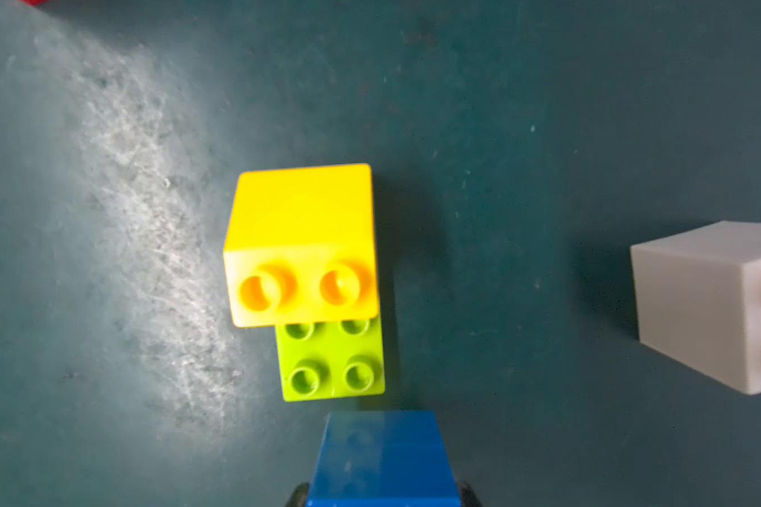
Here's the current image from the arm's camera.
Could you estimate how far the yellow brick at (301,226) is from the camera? 8.4 cm
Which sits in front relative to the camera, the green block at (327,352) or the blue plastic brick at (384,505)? the blue plastic brick
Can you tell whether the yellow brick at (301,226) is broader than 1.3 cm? yes
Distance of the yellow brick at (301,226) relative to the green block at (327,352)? 3.9 cm
